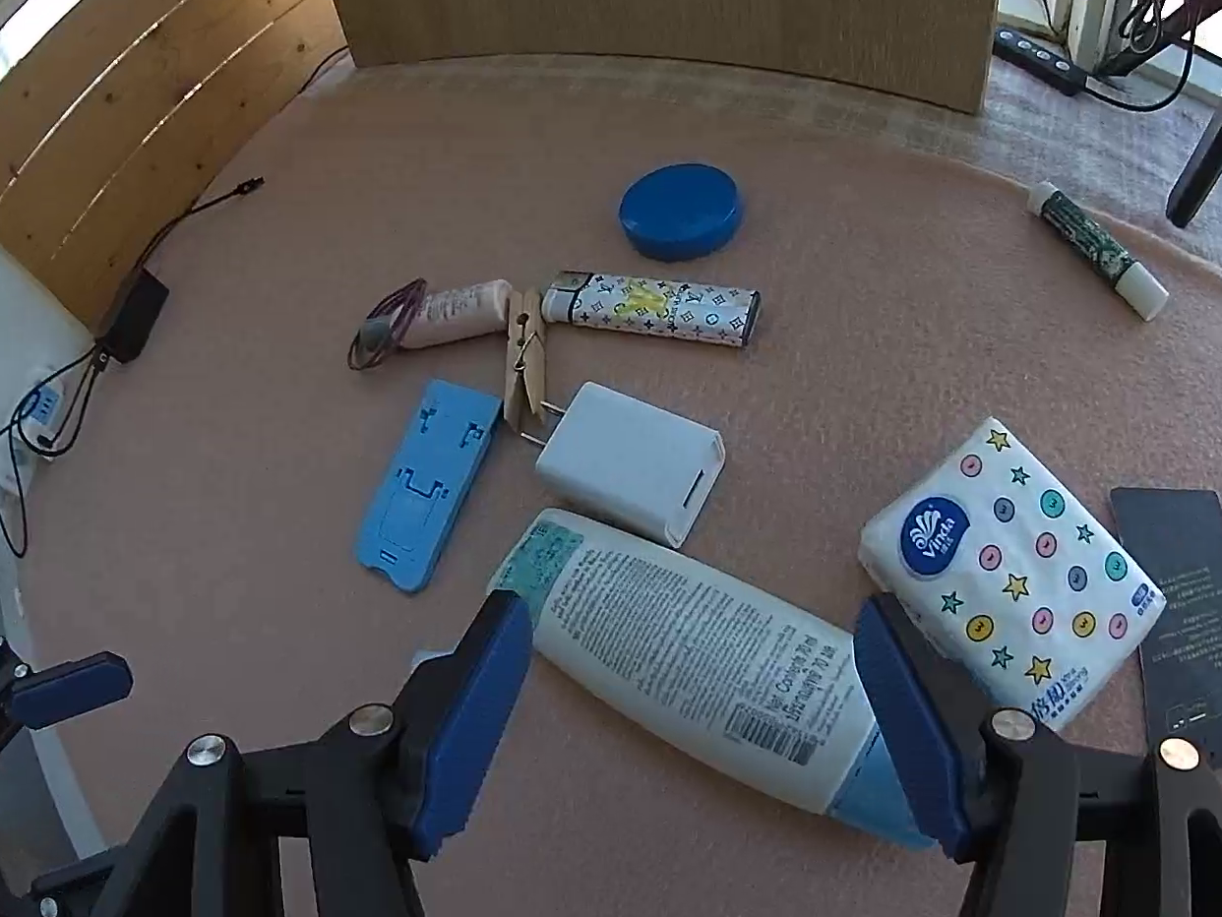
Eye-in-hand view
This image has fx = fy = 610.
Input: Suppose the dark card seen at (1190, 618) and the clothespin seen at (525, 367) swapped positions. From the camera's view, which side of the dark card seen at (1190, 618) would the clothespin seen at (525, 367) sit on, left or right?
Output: Right
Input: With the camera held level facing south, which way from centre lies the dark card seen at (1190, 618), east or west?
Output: West
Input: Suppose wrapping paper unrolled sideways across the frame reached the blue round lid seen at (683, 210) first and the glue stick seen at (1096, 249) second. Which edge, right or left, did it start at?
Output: Left
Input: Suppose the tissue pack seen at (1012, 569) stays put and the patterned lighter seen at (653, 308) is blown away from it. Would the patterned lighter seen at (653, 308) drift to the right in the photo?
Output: No
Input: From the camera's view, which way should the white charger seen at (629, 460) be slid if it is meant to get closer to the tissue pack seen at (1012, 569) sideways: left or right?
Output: Right
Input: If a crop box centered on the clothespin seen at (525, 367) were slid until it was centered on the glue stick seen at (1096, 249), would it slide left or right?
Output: Right
